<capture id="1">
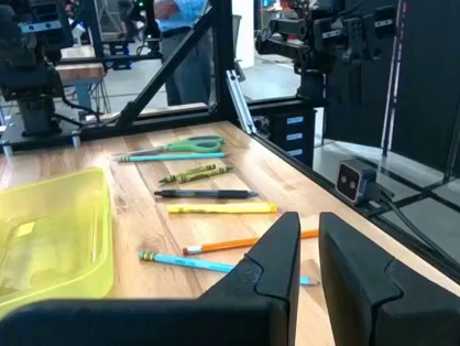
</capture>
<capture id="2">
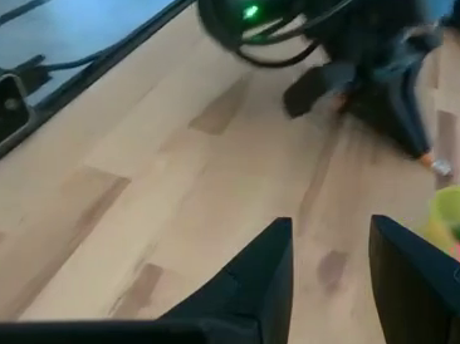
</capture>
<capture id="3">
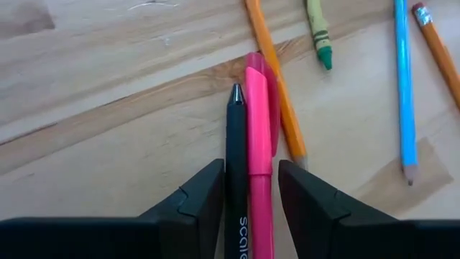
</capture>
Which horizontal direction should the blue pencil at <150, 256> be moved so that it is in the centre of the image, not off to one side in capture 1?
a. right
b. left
a

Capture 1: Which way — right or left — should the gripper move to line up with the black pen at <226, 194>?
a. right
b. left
b

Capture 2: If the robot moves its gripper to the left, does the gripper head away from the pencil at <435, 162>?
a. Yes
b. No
a

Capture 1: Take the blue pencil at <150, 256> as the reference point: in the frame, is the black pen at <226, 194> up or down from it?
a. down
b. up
b

